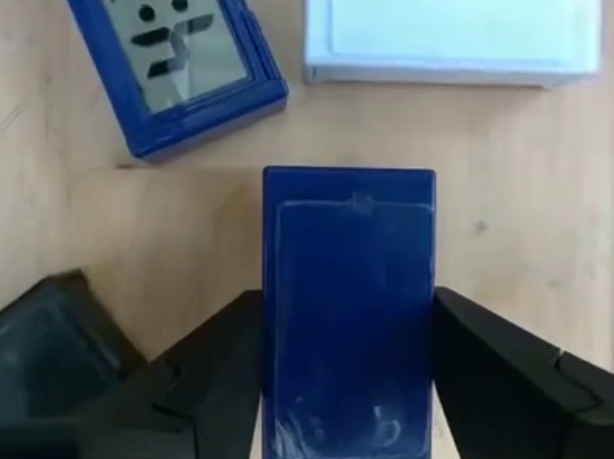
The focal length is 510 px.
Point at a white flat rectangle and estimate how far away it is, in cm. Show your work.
Pixel: (450, 19)
Edge pixels: (305, 22), (600, 22)
Span in pixels = 600 − 305 = 295 px
Real span ≈ 6.3 cm
Distance from the camera = focal length × real span / span in pixels = 510 × 6.3 / 295 = 10.9 cm
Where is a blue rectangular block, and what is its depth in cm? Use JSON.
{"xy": [348, 320], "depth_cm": 9.9}
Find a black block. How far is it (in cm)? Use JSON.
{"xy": [33, 351], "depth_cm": 10.3}
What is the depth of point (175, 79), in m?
0.104
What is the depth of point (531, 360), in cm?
7.2
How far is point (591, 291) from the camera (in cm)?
12.5
